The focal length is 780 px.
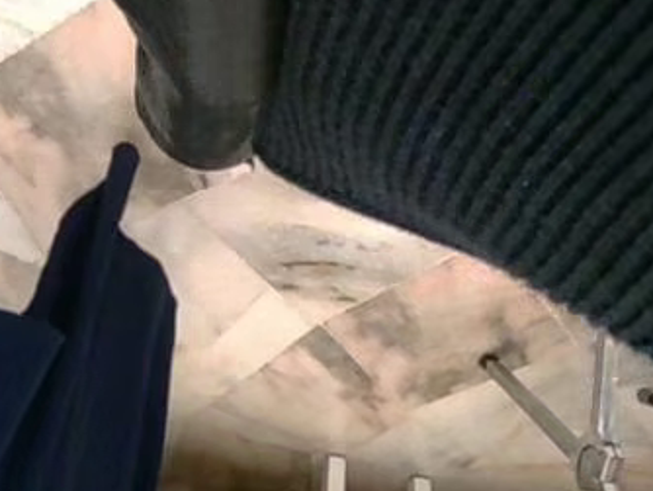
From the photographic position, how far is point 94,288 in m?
0.75

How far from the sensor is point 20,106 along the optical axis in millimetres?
959

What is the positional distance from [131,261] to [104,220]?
4.49 inches

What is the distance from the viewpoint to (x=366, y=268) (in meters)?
1.17

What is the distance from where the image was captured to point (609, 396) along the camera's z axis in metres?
1.04

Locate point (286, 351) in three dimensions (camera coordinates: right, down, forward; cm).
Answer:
(-7.3, 18.0, 134.7)

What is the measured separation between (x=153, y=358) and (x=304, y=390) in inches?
21.75

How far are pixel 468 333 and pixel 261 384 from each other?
391 mm

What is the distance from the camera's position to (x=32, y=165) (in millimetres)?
1036

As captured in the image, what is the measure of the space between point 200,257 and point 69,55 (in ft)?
1.26

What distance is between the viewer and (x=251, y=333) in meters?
1.31

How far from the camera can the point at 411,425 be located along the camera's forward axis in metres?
1.51

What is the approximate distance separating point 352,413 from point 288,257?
1.496 feet

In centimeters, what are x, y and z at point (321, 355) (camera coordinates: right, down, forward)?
(-1.3, 18.5, 134.6)

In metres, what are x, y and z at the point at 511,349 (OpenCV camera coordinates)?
(0.294, 0.166, 1.309)

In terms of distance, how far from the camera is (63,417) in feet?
2.13

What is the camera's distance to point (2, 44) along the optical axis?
2.924ft

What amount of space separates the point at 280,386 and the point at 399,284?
0.36m
